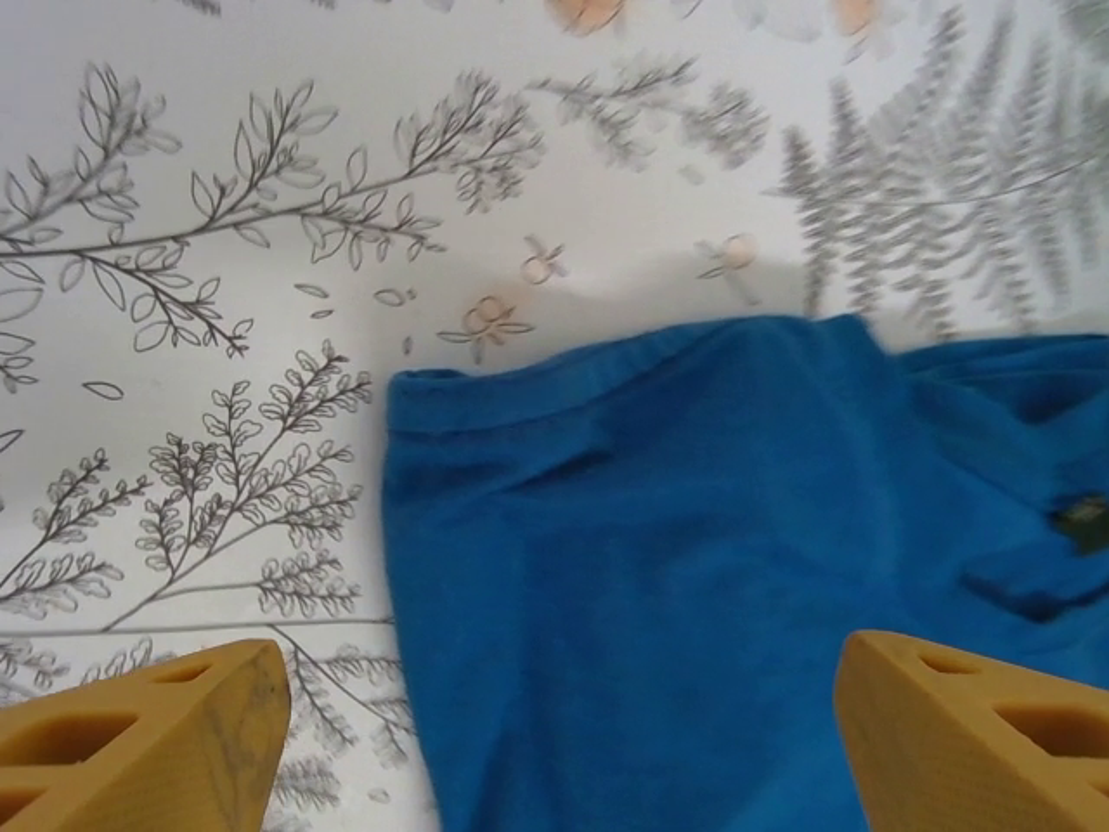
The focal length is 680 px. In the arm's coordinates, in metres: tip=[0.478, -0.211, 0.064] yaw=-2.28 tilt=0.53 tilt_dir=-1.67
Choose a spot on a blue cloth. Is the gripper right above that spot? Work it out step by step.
Blue cloth: pixel (645, 529)
Where the gripper would land: (463, 565)
Offset right in the image ≈ 0.036 m
Offset up in the image ≈ 0.004 m
Image right, in the arm's axes = (cos(yaw), sin(yaw)) = (cos(-2.28), sin(-2.28)) = (-0.651, -0.759)
Image up, in the arm's axes = (-sin(yaw), cos(yaw)) = (0.759, -0.651)
Move = offset right × image right + offset up × image up = 0.036 × (-0.651, -0.759) + 0.004 × (0.759, -0.651) = (-0.020, -0.030) m
Goal = tip + move = (0.478, -0.211) + (-0.020, -0.030) = (0.458, -0.241) m
Distance to move = √((-0.020)² + (-0.030)²) = 0.036 m
Lined up (within 0.02 m)? 0.036 ≥ 0.02, so no
